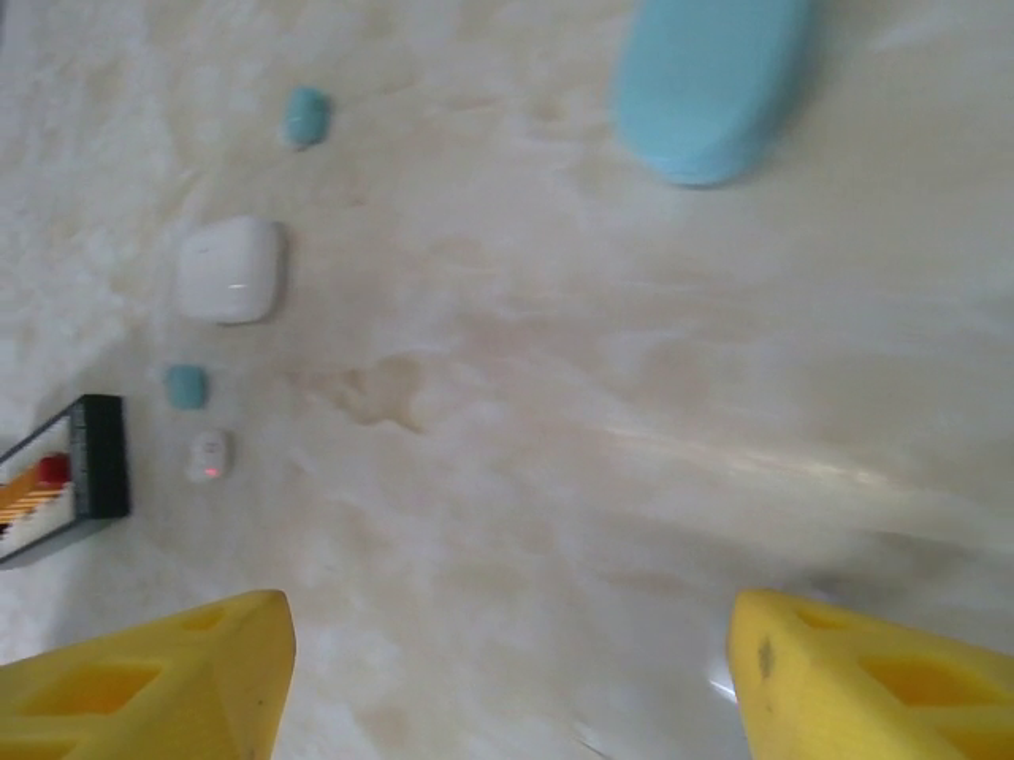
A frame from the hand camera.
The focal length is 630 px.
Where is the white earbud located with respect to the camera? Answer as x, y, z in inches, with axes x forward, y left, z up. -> (10.6, 5.1, -1.2)
